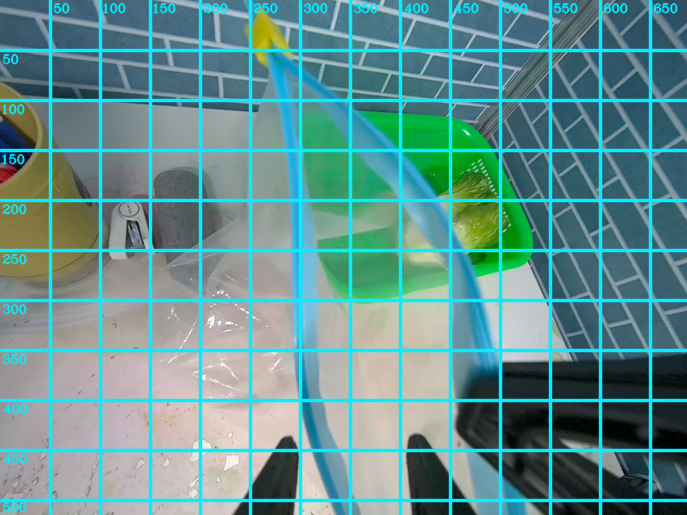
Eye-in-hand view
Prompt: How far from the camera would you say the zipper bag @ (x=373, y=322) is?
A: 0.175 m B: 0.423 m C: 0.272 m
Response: B

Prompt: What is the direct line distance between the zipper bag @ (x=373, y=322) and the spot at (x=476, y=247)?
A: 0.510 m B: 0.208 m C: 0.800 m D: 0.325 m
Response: B

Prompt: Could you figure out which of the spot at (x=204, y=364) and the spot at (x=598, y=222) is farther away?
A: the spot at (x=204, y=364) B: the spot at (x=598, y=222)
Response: B

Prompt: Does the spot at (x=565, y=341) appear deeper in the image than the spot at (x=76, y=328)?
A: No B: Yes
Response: B

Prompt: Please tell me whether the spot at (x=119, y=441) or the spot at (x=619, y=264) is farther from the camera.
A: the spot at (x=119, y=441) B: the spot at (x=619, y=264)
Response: B

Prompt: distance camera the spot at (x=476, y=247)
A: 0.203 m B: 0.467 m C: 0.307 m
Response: B

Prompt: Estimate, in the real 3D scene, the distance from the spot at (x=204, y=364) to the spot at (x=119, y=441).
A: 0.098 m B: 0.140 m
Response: A

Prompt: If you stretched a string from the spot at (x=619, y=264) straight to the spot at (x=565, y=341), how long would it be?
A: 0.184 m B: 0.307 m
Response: A

